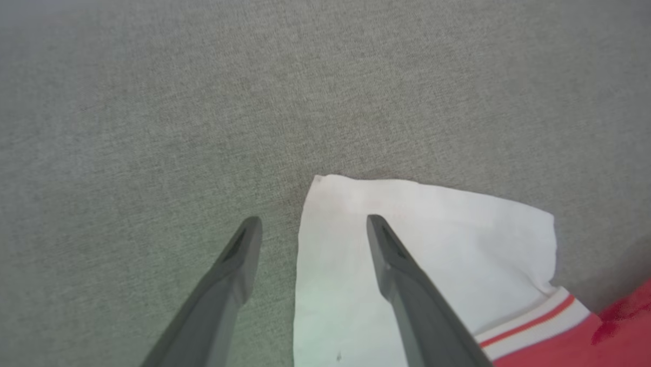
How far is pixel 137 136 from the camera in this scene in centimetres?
13.7

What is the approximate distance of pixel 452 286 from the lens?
13.7cm

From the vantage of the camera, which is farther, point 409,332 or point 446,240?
point 446,240

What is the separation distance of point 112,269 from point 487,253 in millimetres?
192

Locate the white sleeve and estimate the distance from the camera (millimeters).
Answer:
[449, 246], 137 millimeters

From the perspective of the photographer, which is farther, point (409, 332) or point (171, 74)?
point (171, 74)

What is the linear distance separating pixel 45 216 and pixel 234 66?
127 mm

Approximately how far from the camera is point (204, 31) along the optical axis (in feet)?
0.49

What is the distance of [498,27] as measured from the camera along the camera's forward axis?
0.16 metres

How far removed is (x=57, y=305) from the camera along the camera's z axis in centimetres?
12.5

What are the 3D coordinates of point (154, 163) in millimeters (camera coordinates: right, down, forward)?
(-90, -10, 136)

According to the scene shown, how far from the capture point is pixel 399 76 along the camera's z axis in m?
0.15

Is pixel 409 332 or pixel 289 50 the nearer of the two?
pixel 409 332

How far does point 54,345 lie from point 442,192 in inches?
8.36

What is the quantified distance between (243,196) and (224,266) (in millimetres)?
65

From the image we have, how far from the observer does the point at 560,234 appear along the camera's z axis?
146mm

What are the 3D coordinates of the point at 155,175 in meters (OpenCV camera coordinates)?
(-0.089, -0.004, 0.135)

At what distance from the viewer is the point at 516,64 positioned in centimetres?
15.7
